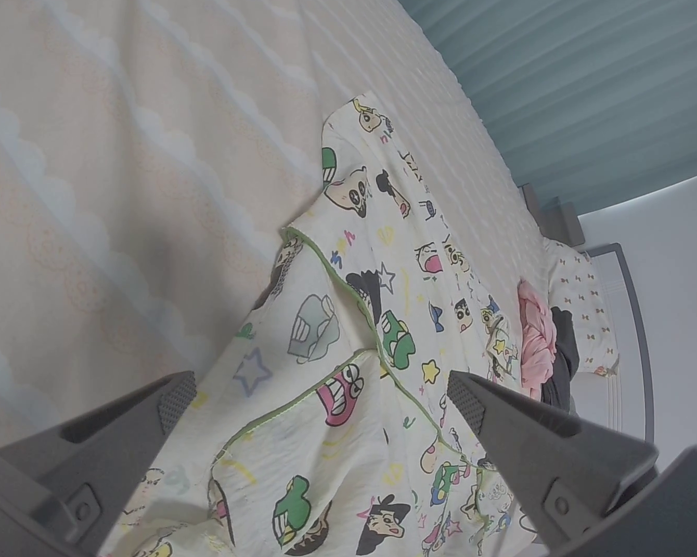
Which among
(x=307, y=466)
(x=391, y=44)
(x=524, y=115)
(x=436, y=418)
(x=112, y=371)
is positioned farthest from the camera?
(x=524, y=115)

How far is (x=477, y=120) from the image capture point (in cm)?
85.9

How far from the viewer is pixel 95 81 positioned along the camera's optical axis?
8.8 centimetres

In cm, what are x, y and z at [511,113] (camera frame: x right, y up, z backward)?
(83.0, 78.2, -107.1)

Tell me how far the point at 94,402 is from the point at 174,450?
41 millimetres

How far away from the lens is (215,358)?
0.129m

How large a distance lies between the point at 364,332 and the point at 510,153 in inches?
60.79

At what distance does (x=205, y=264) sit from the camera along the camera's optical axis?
5.26 inches

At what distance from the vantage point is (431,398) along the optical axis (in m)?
0.263

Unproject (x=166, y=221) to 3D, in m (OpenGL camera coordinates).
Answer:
(-0.095, 0.028, -0.120)

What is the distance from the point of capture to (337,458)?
166mm

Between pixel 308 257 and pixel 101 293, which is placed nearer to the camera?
pixel 101 293

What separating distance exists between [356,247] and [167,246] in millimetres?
120

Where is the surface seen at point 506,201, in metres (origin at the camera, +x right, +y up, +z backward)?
(0.524, 0.237, -0.799)

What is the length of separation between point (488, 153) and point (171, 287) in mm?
982

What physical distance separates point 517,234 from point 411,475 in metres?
0.833

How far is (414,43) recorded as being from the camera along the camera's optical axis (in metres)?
0.572

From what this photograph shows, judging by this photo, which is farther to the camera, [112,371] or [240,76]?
[240,76]

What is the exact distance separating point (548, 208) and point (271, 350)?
6.693ft

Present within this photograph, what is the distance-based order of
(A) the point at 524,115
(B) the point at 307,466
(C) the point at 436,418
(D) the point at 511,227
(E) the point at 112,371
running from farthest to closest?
(A) the point at 524,115, (D) the point at 511,227, (C) the point at 436,418, (B) the point at 307,466, (E) the point at 112,371

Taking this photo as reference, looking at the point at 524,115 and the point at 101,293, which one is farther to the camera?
the point at 524,115

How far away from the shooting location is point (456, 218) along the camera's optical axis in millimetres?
417

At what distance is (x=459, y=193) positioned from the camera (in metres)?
0.457
